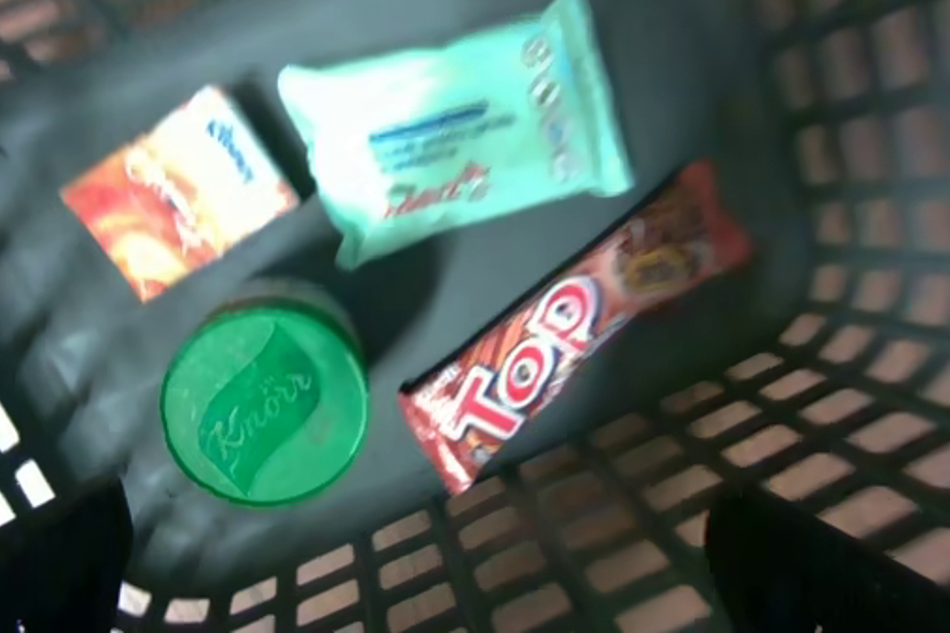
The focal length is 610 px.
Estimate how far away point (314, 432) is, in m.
0.194
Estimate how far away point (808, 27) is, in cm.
24.6
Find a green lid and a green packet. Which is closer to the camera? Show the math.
Green lid: at (265, 385), depth ≈ 19.1 cm
Green packet: at (460, 132), depth ≈ 24.8 cm
Comparison: 19.1 < 24.8
Closer: green lid
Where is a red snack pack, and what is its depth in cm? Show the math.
Pixel: (678, 241)
Opposite edges: (425, 446), (723, 212)
Span in pixels = √((723 - 425)² + (446 - 212)²) = 379 px
Actual span ≈ 17.3 cm
Distance from the camera = focal length · actual span / span in pixels = 610 · 17.3 / 379 = 27.8 cm
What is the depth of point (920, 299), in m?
0.241
